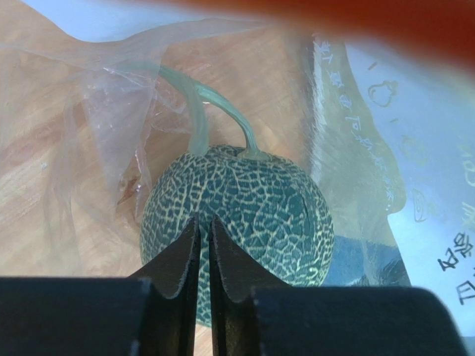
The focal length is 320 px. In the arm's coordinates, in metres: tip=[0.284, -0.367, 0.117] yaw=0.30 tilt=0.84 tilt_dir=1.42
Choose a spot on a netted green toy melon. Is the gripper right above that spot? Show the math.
Netted green toy melon: pixel (257, 200)
Where the gripper would land: (145, 187)
Gap right in the picture ≈ 0.024 m
Gap up in the picture ≈ 0.009 m (measured parallel to the ground, though from here the point appears below the landing spot)
Picture right, in the arm's axes = (cos(yaw), sin(yaw)) = (cos(0.30), sin(0.30)) = (0.955, 0.296)
Picture up, in the arm's axes = (-sin(yaw), cos(yaw)) = (-0.296, 0.955)
Move = gap right × picture right + gap up × picture up = 0.024 × (0.955, 0.296) + 0.009 × (-0.296, 0.955) = (0.020, 0.016) m
Goal = tip + move = (0.284, -0.367) + (0.020, 0.016) = (0.304, -0.351) m
Distance to move = √(0.020² + 0.016²) = 0.026 m
Lined up (within 0.02 m)? 0.026 ≥ 0.02, so no
